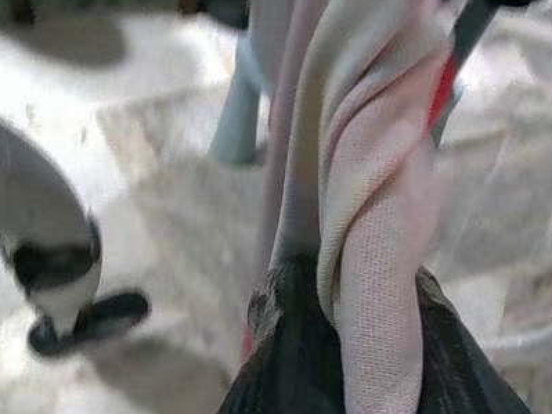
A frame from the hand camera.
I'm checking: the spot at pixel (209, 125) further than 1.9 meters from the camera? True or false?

false

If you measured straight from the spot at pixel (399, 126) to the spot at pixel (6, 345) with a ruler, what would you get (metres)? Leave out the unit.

0.932

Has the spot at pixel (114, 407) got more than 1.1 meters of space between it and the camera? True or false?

false

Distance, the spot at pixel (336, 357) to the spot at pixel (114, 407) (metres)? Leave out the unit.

0.853

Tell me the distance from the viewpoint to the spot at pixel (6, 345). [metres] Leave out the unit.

0.863

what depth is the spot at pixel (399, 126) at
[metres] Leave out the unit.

0.065

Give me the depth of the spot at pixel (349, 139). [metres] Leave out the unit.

0.066

